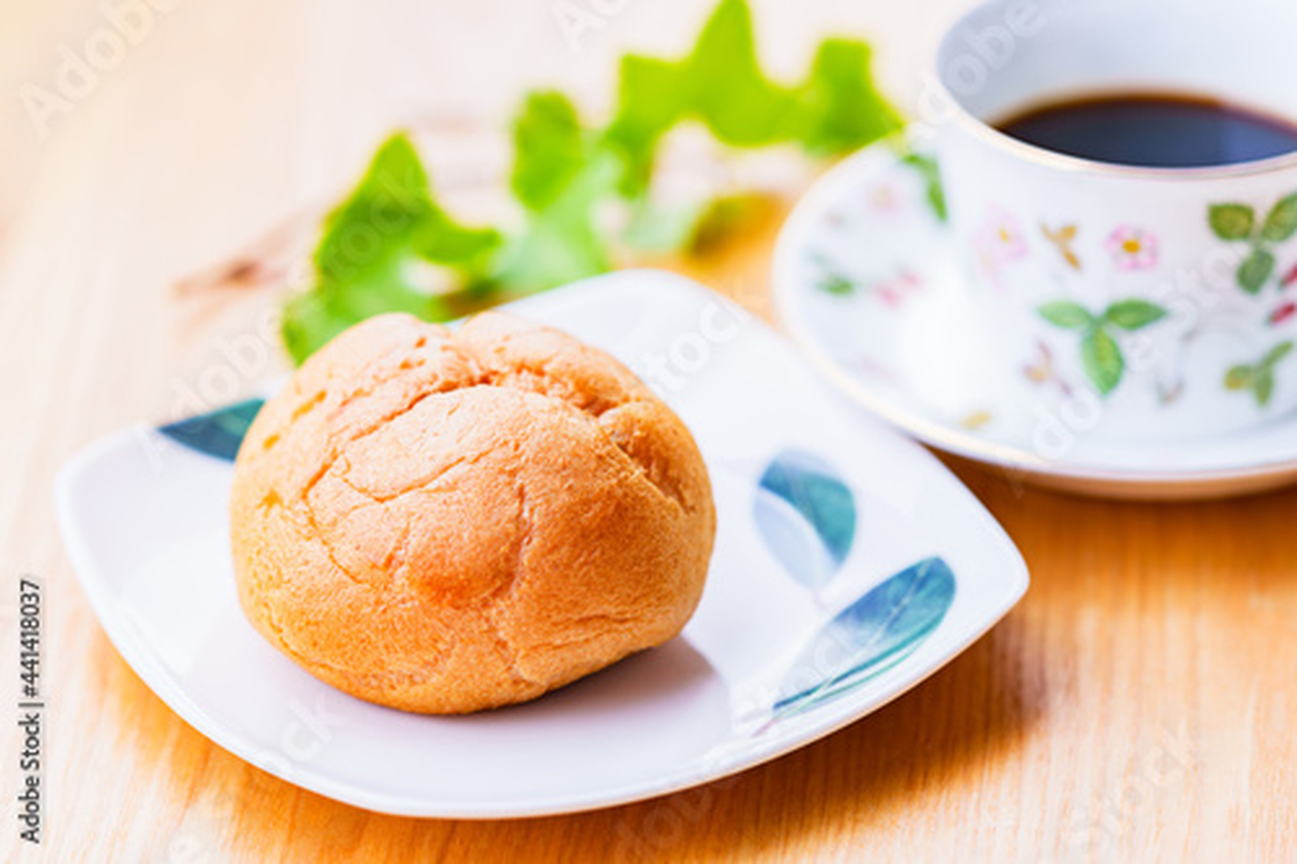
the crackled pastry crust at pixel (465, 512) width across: 0.08m.
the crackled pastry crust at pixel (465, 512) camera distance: 0.38m.
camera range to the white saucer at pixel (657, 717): 0.39m.
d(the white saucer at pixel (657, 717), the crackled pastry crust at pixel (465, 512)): 0.05m.
